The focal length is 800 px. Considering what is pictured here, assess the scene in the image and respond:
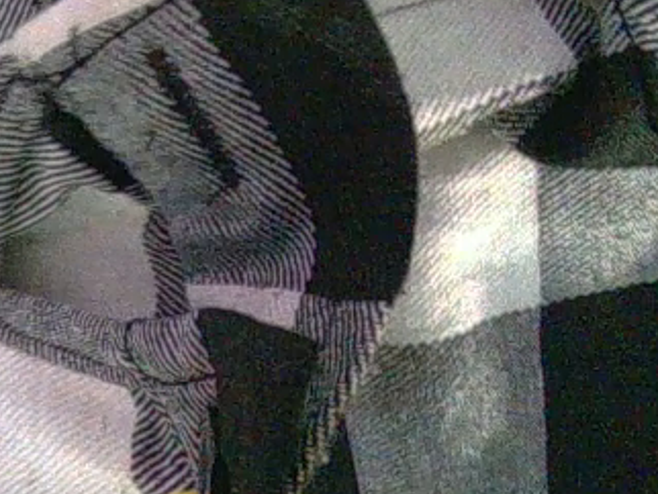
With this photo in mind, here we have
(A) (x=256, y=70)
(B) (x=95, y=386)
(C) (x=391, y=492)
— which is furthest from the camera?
(C) (x=391, y=492)

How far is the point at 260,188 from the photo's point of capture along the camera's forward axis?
0.105 m

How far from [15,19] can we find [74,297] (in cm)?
4.5

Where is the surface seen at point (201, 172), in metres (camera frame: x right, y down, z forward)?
(-0.018, -0.010, 0.107)

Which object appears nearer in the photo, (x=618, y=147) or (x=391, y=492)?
(x=618, y=147)

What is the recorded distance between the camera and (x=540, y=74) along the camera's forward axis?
0.109 m

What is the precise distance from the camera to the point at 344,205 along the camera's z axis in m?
0.101

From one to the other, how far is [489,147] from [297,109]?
0.036 metres

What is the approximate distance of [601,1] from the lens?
10.2cm

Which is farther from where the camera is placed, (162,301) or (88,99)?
(162,301)

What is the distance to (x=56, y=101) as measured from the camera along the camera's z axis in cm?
10.1

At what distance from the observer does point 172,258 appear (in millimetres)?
121

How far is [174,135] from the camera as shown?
10.4 cm

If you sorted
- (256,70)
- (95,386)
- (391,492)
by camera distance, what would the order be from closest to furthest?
(256,70) < (95,386) < (391,492)

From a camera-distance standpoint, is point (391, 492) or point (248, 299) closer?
point (248, 299)

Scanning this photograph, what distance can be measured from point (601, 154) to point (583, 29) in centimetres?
1.6

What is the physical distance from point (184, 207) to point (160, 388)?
1.08 inches

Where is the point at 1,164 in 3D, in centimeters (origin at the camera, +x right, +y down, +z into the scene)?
(-4.6, -1.2, 10.7)

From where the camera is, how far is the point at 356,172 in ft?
0.326

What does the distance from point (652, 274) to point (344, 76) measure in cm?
6.4

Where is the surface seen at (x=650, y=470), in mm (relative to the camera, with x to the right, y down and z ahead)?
(51, 36, 137)

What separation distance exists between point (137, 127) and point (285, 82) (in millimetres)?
22

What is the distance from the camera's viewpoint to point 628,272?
12.9 cm
